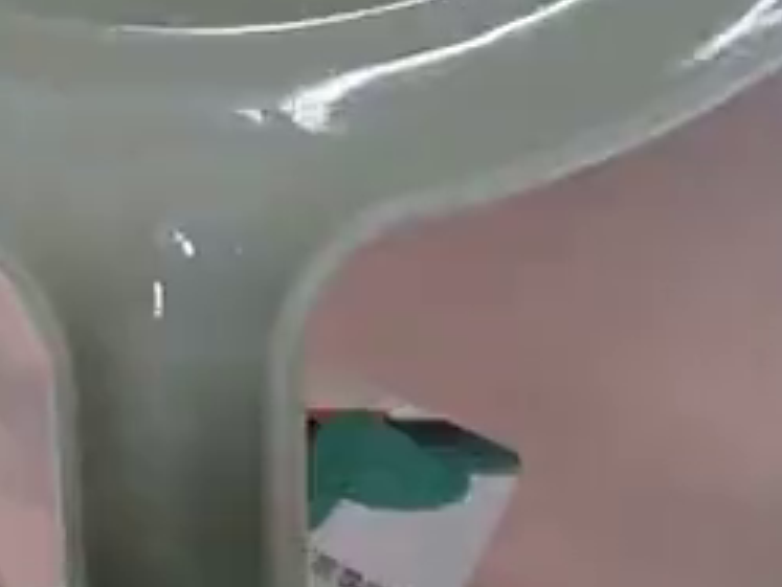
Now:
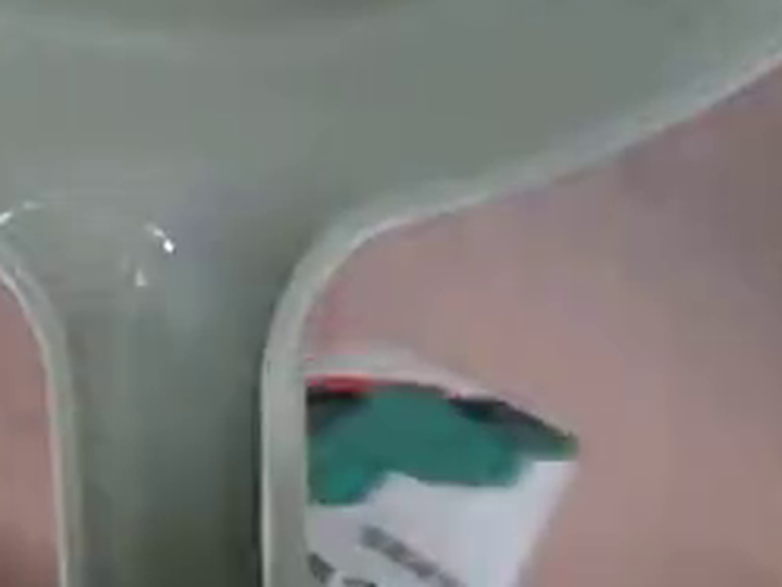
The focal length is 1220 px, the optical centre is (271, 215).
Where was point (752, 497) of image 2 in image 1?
out of view
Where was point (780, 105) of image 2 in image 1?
out of view
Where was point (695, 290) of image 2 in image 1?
out of view
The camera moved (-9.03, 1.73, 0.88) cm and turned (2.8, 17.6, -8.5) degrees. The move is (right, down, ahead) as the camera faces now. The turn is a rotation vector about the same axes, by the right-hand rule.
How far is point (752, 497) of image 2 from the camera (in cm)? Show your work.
Same point in image 1: out of view, so can't triangulate
Depth by eye ≈ 57.7 cm
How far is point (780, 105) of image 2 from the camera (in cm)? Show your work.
Same point in image 1: out of view, so can't triangulate
Depth by eye ≈ 45.2 cm
